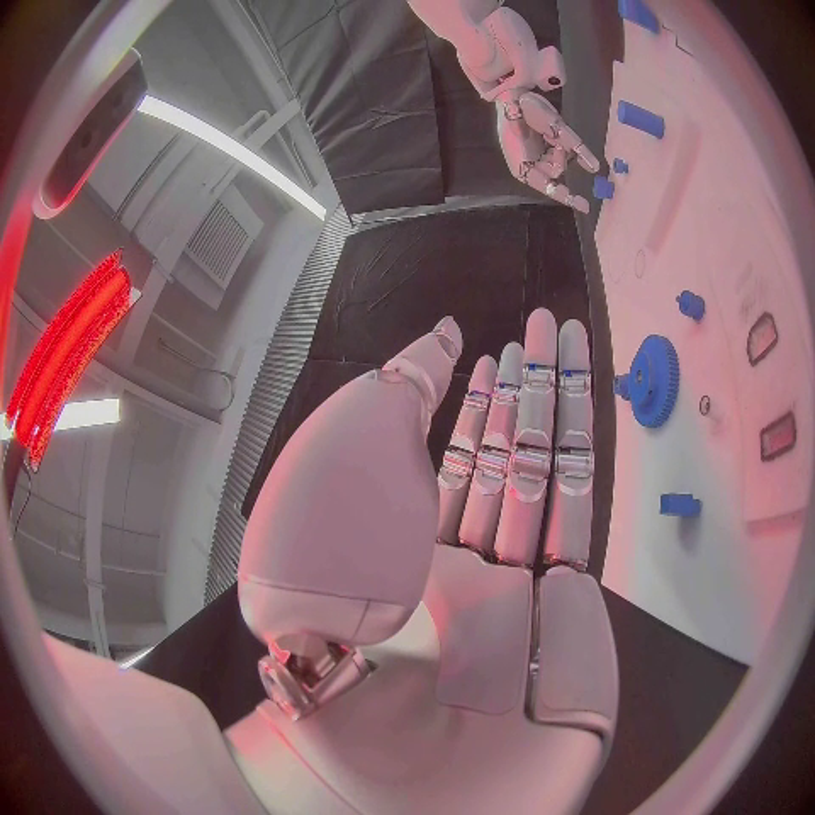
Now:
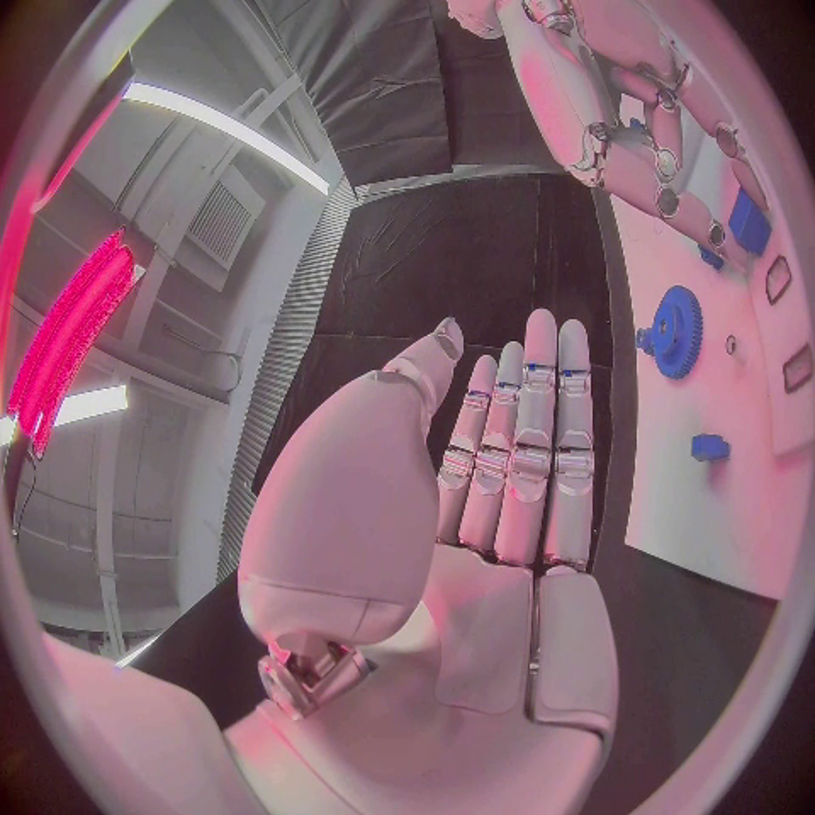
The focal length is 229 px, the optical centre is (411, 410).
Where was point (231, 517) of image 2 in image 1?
[220, 537]
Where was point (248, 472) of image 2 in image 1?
[238, 494]
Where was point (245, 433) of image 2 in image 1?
[236, 454]
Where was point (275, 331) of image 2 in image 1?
[269, 354]
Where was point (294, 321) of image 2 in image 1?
[288, 344]
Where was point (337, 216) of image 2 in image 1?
[333, 241]
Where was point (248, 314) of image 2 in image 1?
[243, 335]
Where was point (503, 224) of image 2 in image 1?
[493, 256]
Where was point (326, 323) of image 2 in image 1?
[319, 348]
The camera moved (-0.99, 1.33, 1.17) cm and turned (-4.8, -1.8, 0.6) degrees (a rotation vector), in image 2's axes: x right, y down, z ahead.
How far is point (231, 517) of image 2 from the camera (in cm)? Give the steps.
Same point in image 1: (220, 537)
Lens distortion: too large to triangulate
Depth ~ 107.0 cm
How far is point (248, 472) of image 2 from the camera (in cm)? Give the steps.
Same point in image 1: (238, 494)
Lens distortion: too large to triangulate
Depth ~ 110.1 cm
